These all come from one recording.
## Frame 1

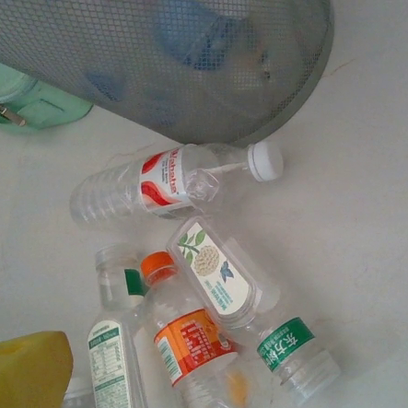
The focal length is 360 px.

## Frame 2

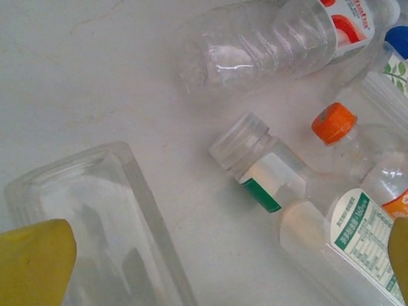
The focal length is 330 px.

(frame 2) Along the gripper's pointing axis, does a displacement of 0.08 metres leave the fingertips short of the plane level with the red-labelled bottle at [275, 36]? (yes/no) Yes.
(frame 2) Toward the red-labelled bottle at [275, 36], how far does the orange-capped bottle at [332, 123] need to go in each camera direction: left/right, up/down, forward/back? Left by 0.044 metres, then up by 0.058 metres, then back by 0.019 metres.
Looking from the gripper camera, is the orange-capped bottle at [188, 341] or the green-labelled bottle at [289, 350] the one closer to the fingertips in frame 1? The green-labelled bottle.
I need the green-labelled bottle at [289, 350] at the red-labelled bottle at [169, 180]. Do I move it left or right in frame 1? Left.
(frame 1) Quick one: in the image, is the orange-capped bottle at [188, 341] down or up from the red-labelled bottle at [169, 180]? Down.
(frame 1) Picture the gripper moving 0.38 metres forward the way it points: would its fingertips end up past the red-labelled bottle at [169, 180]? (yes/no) Yes.
